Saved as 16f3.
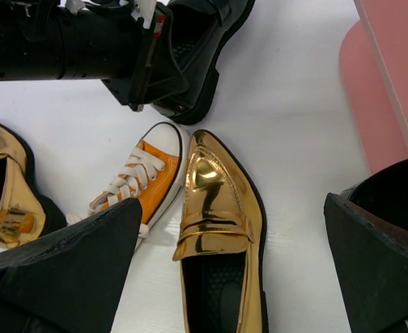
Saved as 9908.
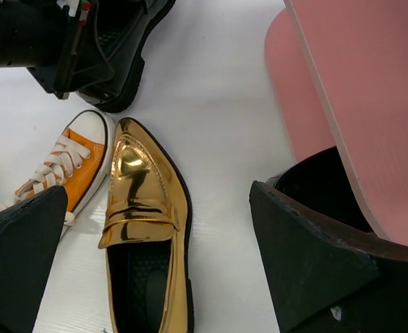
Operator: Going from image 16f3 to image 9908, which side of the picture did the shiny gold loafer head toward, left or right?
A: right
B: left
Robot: B
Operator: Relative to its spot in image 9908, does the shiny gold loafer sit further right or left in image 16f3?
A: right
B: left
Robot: A
